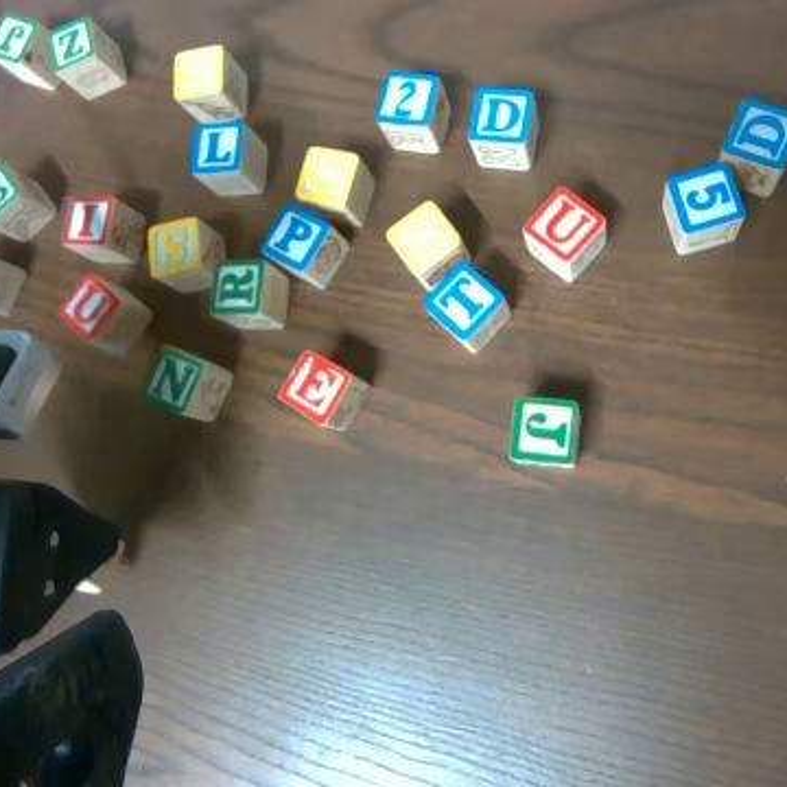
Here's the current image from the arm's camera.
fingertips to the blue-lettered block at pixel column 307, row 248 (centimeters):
30.7
